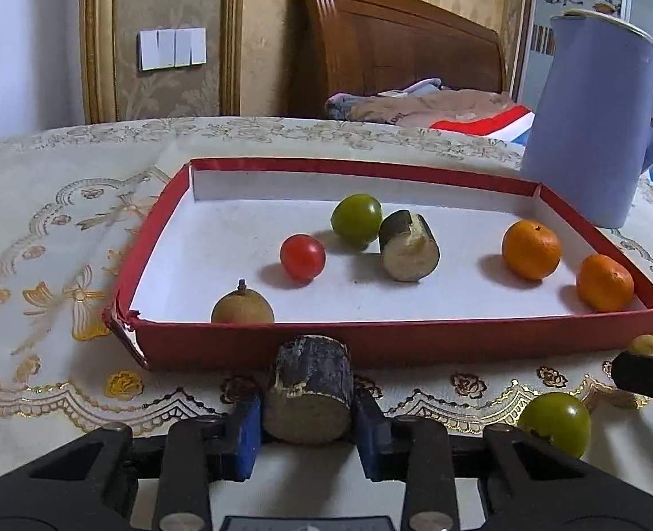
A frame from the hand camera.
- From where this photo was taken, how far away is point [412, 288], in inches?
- Roughly 10.0in.
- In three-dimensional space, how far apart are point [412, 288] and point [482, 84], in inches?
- Roughly 89.5in.
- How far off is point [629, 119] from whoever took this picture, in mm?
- Roughly 356mm.
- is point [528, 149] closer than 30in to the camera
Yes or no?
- Yes.
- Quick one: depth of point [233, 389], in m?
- Roughly 0.175m.
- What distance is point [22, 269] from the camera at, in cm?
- Roughly 23.4cm.
